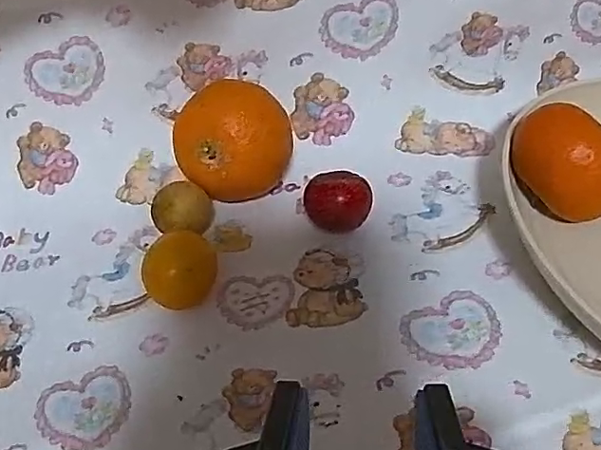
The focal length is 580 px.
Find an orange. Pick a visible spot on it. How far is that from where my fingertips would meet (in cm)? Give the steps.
Where the fingertips would meet: pixel (353, 401), depth: about 13.1 cm
Orange: pixel (233, 136), depth: about 22.0 cm
Forward = object depth - fingertip depth = 22.0 - 13.1 = 8.9 cm
Right of the fingertips: about -4.7 cm
Down from the fingertips: about -7.9 cm
Distance = sqrt(forward^2 + right^2 + down^2) = sqrt(8.9^2 + (-4.7)^2 + (-7.9)^2) = 12.8 cm
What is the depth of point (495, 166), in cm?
26.8
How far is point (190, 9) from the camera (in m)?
0.219
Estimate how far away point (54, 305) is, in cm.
20.9
